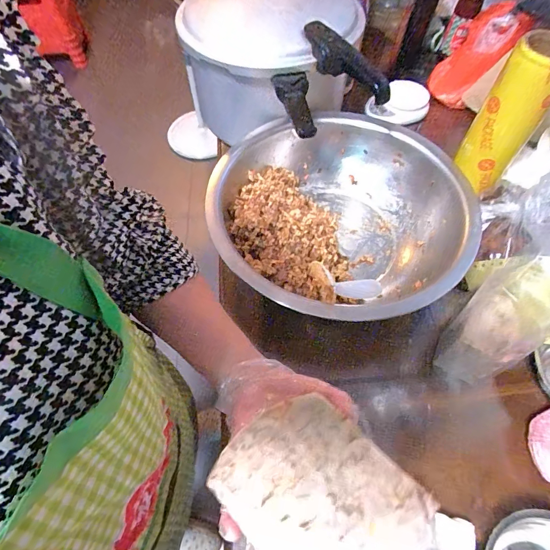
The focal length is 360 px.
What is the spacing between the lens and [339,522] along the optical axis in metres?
0.239

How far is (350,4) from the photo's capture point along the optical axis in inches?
26.73

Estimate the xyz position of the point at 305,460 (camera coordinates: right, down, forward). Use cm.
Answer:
(2.3, 13.7, 26.3)

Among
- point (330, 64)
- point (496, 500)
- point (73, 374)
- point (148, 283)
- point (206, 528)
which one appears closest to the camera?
point (73, 374)

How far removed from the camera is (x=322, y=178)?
71.4 cm

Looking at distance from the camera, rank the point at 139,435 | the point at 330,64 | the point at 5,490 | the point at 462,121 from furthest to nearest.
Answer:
the point at 462,121 > the point at 330,64 > the point at 139,435 > the point at 5,490

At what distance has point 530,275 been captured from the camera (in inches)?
19.75

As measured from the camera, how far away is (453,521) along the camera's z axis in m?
0.424

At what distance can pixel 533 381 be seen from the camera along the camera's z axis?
1.777ft

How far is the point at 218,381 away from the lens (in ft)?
1.141

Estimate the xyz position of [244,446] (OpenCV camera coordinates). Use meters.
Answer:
(-0.024, 0.134, 0.277)

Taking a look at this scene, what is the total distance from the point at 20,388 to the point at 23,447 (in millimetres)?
27

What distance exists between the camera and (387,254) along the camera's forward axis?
0.635 meters

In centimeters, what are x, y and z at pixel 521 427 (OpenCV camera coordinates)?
(36.6, 22.7, 52.9)

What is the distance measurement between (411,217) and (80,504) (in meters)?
0.622

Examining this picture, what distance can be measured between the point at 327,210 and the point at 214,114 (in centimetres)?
30.7

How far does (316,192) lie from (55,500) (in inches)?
25.35

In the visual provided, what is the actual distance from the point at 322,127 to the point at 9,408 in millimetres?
643

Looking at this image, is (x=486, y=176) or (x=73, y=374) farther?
(x=486, y=176)

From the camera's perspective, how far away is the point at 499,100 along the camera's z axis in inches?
21.66

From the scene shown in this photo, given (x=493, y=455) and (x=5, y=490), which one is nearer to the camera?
(x=5, y=490)

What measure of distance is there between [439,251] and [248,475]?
17.95 inches
